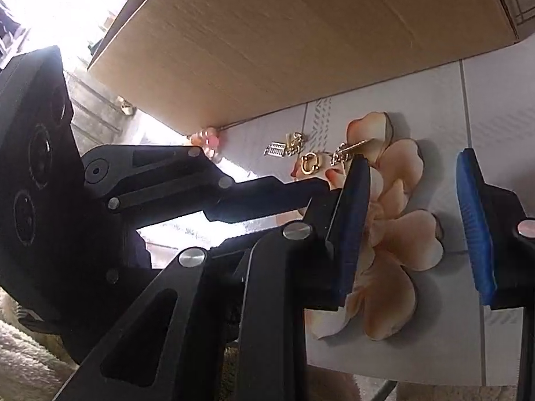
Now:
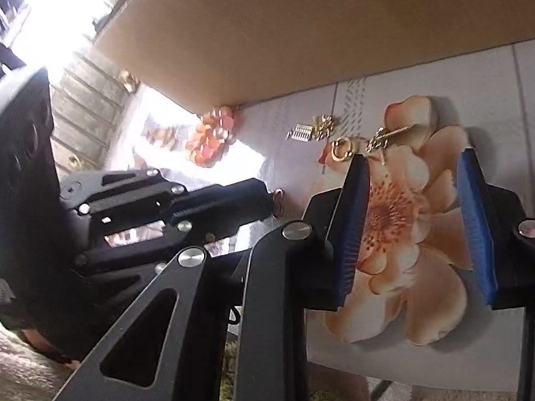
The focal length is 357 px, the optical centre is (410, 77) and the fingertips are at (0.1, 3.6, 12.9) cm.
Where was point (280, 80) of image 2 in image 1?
[257, 101]
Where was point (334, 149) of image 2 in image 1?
[303, 163]
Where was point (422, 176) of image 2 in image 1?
[378, 186]
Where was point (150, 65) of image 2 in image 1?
[143, 90]
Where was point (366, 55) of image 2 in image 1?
[330, 76]
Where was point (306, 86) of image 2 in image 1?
[280, 106]
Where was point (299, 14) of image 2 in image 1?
[263, 43]
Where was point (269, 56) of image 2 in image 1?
[243, 80]
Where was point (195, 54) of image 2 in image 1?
[179, 79]
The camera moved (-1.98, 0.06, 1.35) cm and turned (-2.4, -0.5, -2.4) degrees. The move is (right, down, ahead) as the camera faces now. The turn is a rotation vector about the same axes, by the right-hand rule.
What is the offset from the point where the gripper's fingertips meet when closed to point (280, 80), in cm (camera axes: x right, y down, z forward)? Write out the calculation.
In image 1: (257, 101)
Lens distortion: too large to triangulate
Depth: about 19.6 cm
Right of the camera: about -7.5 cm
Down from the camera: about 0.2 cm
From the fingertips = (right, down, depth) - fingertips = (-7.5, 0.2, 19.6) - (0.1, 3.6, 12.9) = (-7.6, -3.4, 6.7) cm
Would the fingertips close on that exact spot? no
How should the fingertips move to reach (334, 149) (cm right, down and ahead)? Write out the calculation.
In image 1: (303, 163)
Lens distortion: too large to triangulate
Depth: about 17.2 cm
Right of the camera: about -3.8 cm
Down from the camera: about 3.6 cm
From the fingertips = (right, down, depth) - fingertips = (-3.8, 3.6, 17.2) - (0.1, 3.6, 12.9) = (-3.9, 0.0, 4.3) cm
Would the fingertips close on that exact spot? no
